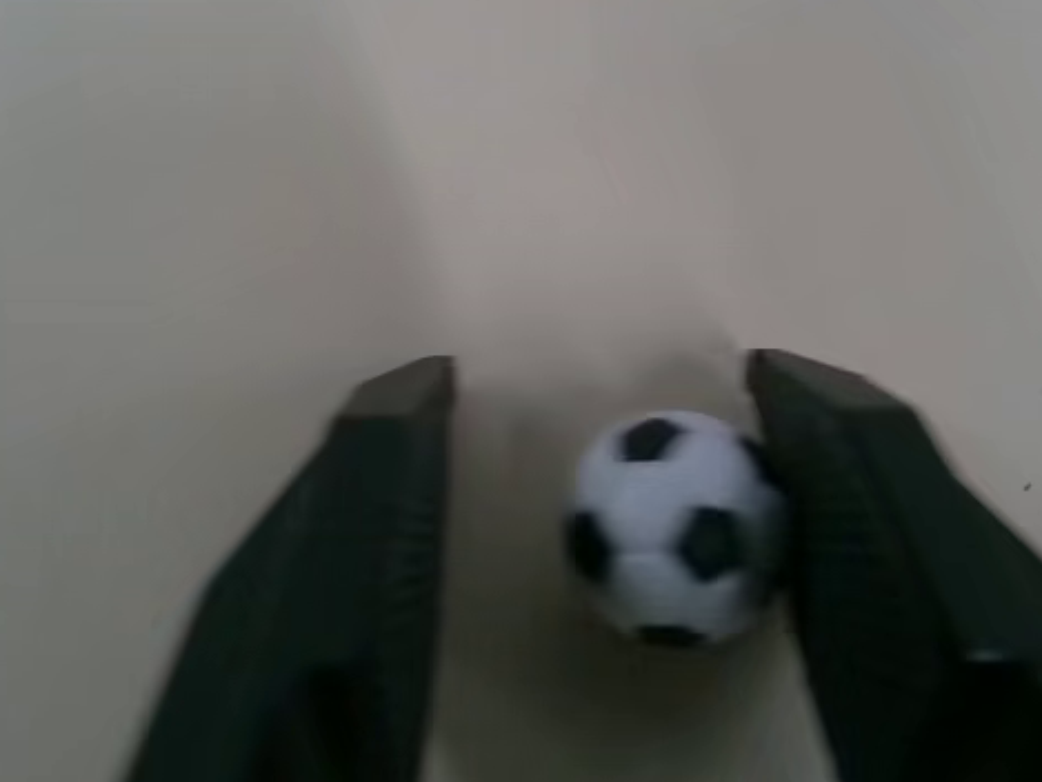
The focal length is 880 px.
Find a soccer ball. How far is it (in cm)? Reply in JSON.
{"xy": [676, 523], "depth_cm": 7.6}
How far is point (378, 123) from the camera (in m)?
0.128
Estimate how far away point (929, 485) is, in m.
0.067
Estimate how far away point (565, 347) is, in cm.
11.0
